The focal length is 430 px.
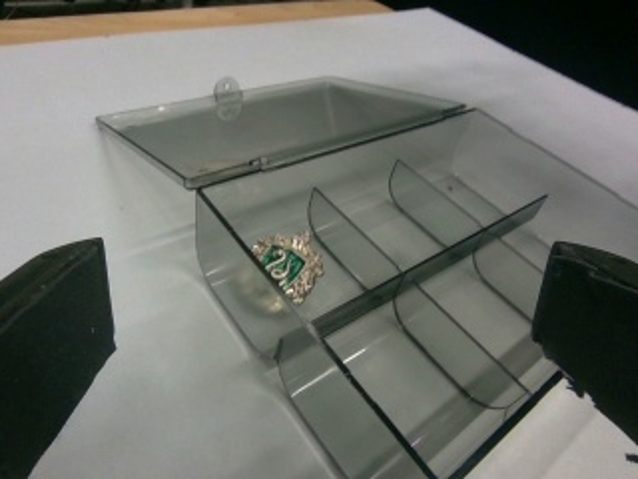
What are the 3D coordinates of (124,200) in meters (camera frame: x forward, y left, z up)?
(0.206, 0.096, 0.019)

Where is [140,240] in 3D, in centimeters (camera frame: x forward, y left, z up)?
(19.0, 8.1, 0.0)

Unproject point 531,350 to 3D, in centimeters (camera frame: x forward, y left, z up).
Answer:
(19.7, -9.2, -4.9)

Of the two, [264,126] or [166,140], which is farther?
[264,126]

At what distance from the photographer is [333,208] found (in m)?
0.197

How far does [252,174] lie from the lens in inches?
6.72

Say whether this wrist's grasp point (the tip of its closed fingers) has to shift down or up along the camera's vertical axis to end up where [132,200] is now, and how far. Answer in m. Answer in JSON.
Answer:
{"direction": "up", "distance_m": 0.027}

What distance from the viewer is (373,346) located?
0.178 m

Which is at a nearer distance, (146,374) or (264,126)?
(146,374)

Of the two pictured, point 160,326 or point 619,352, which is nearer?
point 619,352

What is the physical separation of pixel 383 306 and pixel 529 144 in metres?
0.128

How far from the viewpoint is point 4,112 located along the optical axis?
0.761 ft

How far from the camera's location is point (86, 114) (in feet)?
0.814

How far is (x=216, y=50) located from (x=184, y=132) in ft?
0.439

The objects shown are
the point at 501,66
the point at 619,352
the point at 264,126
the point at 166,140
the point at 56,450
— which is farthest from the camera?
the point at 501,66

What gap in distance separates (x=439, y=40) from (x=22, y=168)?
432 millimetres

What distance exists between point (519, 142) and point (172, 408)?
21.9 centimetres

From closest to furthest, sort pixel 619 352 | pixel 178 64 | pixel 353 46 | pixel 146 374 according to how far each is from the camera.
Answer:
pixel 619 352 < pixel 146 374 < pixel 178 64 < pixel 353 46

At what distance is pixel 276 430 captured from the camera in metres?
0.147

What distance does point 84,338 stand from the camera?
7.2cm

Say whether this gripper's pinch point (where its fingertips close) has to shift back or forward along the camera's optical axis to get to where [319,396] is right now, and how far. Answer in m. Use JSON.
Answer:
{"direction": "forward", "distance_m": 0.019}

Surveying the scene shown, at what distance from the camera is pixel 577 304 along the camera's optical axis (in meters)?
0.078

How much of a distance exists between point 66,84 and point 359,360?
0.821 feet

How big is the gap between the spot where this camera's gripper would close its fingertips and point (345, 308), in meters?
0.051

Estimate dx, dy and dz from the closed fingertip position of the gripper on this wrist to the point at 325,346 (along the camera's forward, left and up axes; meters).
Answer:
(0.008, -0.002, -0.022)

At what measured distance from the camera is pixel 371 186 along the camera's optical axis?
0.244m

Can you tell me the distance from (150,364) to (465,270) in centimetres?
15.4
